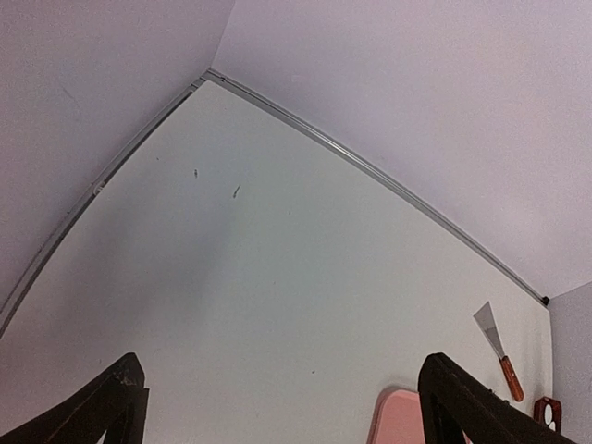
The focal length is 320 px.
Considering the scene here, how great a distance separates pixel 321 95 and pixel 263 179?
0.206 meters

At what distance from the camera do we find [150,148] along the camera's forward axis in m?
0.412

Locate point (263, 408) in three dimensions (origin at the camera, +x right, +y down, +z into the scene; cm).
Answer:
(-2.8, 21.8, 31.2)

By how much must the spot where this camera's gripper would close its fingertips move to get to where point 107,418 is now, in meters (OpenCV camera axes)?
(-0.048, 0.001, -0.032)

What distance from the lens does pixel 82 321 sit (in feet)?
0.904

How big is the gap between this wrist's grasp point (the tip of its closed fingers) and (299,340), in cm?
29.7

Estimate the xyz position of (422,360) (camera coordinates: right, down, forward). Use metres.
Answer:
(0.213, 0.228, 0.434)

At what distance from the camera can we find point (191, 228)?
385mm

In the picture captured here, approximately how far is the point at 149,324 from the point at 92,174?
0.202m

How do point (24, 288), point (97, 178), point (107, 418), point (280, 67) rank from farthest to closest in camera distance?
point (280, 67) > point (97, 178) > point (24, 288) > point (107, 418)

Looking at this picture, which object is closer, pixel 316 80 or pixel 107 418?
pixel 107 418

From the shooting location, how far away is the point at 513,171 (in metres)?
0.509

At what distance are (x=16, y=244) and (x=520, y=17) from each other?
27.66 inches

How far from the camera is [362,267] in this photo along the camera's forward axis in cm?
47.0

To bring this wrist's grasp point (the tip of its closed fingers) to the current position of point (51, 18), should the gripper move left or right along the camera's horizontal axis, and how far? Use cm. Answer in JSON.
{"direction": "left", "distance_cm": 17.0}

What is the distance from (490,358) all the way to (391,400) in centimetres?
29.2

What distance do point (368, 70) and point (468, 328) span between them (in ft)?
1.662

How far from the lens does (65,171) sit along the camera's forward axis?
0.934ft

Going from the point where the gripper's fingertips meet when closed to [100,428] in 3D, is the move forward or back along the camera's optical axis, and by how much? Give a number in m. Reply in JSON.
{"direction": "back", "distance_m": 0.037}

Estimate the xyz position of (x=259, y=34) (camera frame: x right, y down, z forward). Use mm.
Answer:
(-50, -316, 487)

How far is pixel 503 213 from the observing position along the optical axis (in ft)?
1.938

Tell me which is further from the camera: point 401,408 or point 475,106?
point 475,106

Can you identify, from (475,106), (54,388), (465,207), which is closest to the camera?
(54,388)

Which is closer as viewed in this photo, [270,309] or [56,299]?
[56,299]

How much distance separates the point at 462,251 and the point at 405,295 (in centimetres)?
23.3

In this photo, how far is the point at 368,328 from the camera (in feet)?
1.386

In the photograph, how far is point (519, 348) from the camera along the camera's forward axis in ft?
1.832
